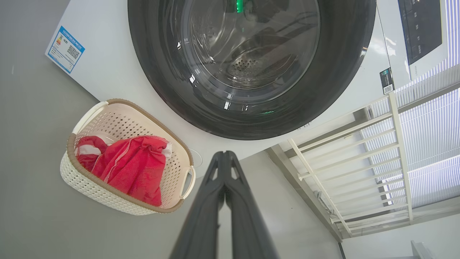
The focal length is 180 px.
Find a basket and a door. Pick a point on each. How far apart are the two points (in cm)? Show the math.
Basket: pixel (108, 122), depth ≈ 46.4 cm
Door: pixel (251, 68), depth ≈ 44.9 cm
Gap in the image plane ≈ 40.8 cm
Depth gap = 46.4 - 44.9 = 1.5 cm
Distance = √(gap in the image plane² + depth gap²) = √(40.8² + 1.5²) = 40.8 cm
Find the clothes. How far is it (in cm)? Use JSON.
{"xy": [133, 169], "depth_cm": 39.3}
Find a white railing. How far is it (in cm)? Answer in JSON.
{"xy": [359, 154], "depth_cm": 156.2}
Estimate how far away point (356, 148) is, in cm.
155.7
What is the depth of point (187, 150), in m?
0.550
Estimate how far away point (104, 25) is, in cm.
38.7
